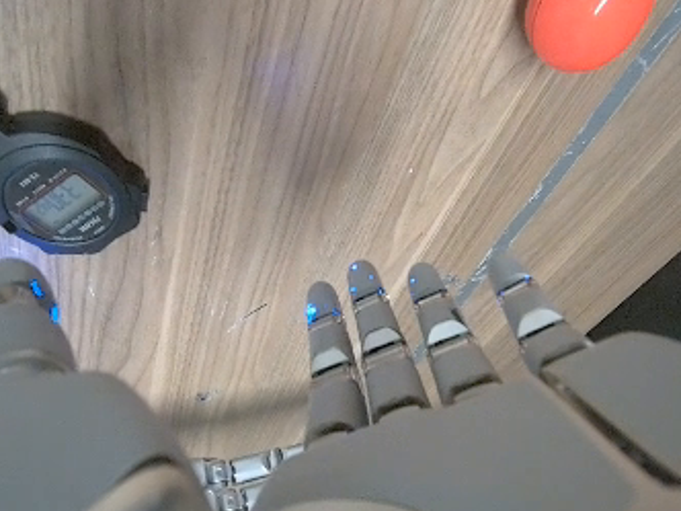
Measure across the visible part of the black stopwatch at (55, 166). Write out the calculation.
True span ≈ 6.1 cm
Edge pixels: (55, 113), (55, 253)
Span in pixels = 253 − 113 = 140 px
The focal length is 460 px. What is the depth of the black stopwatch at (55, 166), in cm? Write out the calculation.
Distance = focal length × true span ÷ span in pixels = 460 × 6.1 ÷ 140 = 20.0 cm
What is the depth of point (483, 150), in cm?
28.9
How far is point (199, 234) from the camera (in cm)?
26.7
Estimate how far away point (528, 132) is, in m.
0.289
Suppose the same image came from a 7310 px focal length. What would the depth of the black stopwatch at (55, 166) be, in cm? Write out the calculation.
Distance = focal length × true span ÷ span in pixels = 7310 × 6.1 ÷ 140 = 318.5 cm
